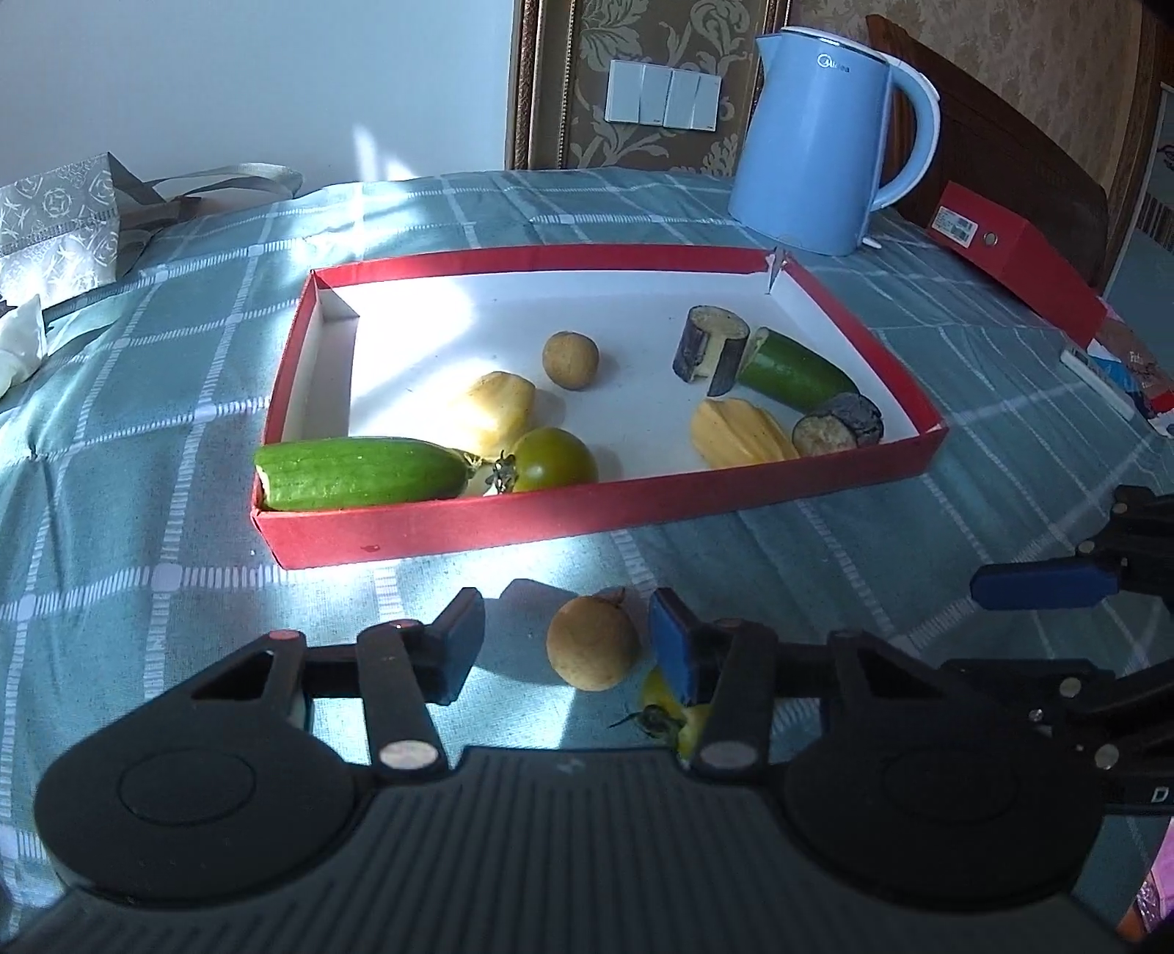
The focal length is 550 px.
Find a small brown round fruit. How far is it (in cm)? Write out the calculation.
Pixel: (569, 356)
Opposite edges: (542, 356), (598, 365)
Size in pixels = √((598 − 542)² + (365 − 356)²) = 57 px
Actual size ≈ 2.7 cm
Distance from the camera = focal length × actual size / size in pixels = 550 × 2.7 / 57 = 26.1 cm
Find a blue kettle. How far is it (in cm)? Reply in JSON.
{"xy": [808, 187], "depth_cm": 45.2}
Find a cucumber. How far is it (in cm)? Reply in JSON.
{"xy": [332, 472], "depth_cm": 17.4}
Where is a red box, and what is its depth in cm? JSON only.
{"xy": [976, 227], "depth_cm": 53.0}
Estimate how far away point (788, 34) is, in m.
0.374
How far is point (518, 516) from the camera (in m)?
0.185
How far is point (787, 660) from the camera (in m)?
0.089
